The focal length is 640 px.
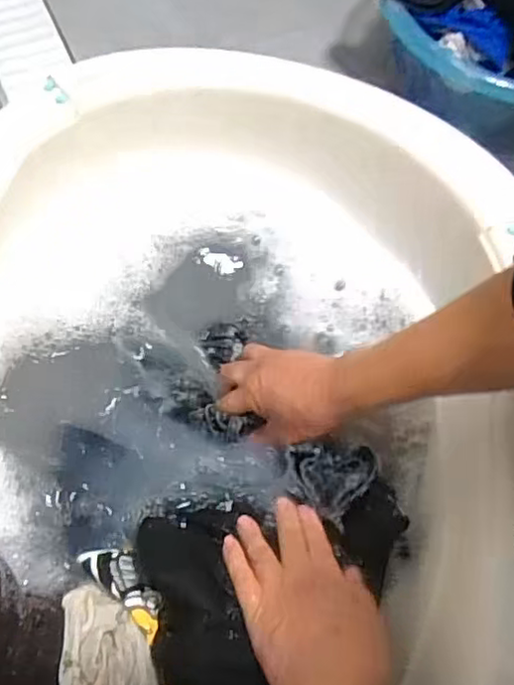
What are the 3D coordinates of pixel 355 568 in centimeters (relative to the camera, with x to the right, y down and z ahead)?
(7.1, 17.4, 50.1)

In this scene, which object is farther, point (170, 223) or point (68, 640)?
point (170, 223)

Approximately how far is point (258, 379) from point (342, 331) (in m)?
0.130

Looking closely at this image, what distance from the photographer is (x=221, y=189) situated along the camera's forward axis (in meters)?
0.651

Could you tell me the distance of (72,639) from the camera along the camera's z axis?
0.430m

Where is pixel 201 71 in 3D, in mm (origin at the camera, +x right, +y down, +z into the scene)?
(-57, -253, 617)

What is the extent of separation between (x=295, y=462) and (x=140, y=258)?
0.249 m

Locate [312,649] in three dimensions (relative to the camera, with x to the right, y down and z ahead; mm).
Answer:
(32, 196, 409)

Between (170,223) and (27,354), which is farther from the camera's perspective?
(170,223)

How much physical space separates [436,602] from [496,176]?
1.194 feet

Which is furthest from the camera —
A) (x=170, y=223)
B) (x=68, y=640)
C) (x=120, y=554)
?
(x=170, y=223)

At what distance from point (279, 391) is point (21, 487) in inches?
8.88

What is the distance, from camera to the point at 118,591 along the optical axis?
473 millimetres

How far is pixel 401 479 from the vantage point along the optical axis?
576mm

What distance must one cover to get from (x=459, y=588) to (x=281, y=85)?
46.2cm

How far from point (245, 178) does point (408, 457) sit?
1.008ft

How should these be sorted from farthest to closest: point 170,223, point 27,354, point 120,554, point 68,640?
point 170,223 > point 27,354 > point 120,554 > point 68,640

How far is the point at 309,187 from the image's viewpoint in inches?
25.83

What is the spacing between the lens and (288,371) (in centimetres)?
54.1

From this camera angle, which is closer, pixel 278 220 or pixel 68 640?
pixel 68 640

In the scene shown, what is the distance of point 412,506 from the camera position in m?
0.560

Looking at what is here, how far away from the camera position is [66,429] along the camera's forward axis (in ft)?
1.783

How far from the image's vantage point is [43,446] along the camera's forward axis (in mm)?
528
